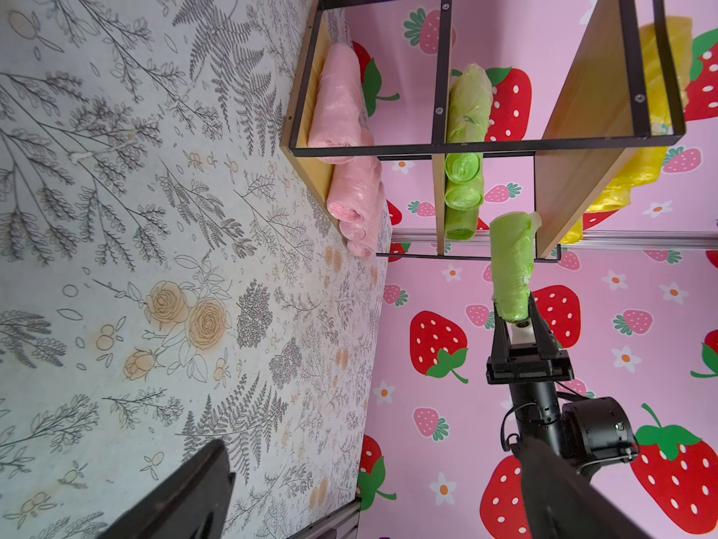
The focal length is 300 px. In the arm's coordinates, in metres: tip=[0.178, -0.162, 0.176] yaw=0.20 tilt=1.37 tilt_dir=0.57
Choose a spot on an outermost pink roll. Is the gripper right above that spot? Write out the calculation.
Outermost pink roll: at (335, 130)
Where the gripper would land: (5, 397)
Offset right in the picture ≈ 0.258 m
Offset up in the picture ≈ 0.184 m
Picture right, in the arm's axes = (cos(yaw), sin(yaw)) = (cos(0.20), sin(0.20)) = (0.980, 0.199)
Picture up, in the arm's axes = (-sin(yaw), cos(yaw)) = (-0.199, 0.980)
Move = offset right × picture right + offset up × picture up = 0.258 × (0.980, 0.199) + 0.184 × (-0.199, 0.980) = (0.216, 0.232) m
Goal = tip + move = (0.178, -0.162) + (0.216, 0.232) = (0.394, 0.070) m
Distance to move = √(0.216² + 0.232²) = 0.317 m
Lined up (within 0.02 m)? 0.317 ≥ 0.02, so no
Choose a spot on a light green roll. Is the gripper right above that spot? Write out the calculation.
Light green roll: at (512, 248)
Where the gripper would land: (5, 397)
Offset right in the picture ≈ 0.284 m
Offset up in the picture ≈ 0.056 m
Picture right, in the arm's axes = (cos(yaw), sin(yaw)) = (cos(0.20), sin(0.20)) = (0.980, 0.199)
Picture up, in the arm's axes = (-sin(yaw), cos(yaw)) = (-0.199, 0.980)
Move = offset right × picture right + offset up × picture up = 0.284 × (0.980, 0.199) + 0.056 × (-0.199, 0.980) = (0.267, 0.111) m
Goal = tip + move = (0.178, -0.162) + (0.267, 0.111) = (0.445, -0.051) m
Distance to move = √(0.267² + 0.111²) = 0.289 m
Lined up (within 0.02 m)? 0.289 ≥ 0.02, so no
